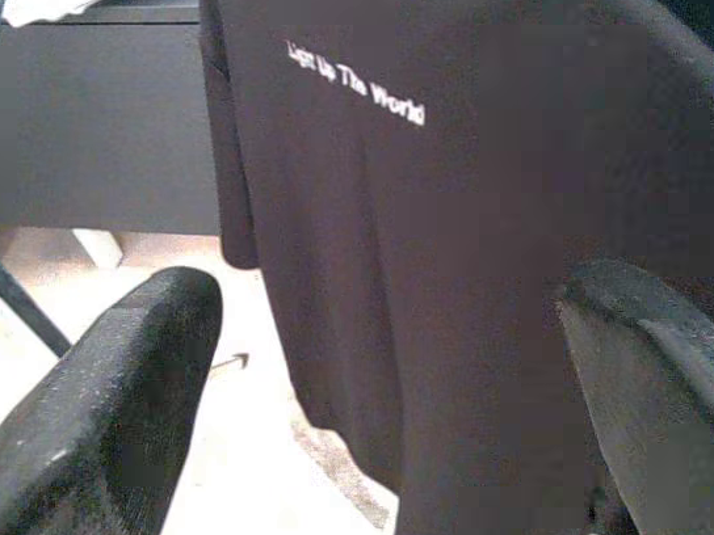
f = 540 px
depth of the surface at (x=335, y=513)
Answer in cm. About 70.7 cm.
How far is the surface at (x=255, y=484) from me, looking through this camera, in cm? Around 73.6 cm.
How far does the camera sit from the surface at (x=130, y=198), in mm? It's roughly 703 mm from the lens.
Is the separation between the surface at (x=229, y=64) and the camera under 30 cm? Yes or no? no
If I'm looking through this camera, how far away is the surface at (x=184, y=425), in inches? Around 3.2 in.
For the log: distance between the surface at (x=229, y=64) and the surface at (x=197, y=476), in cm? About 59.9 cm apart.
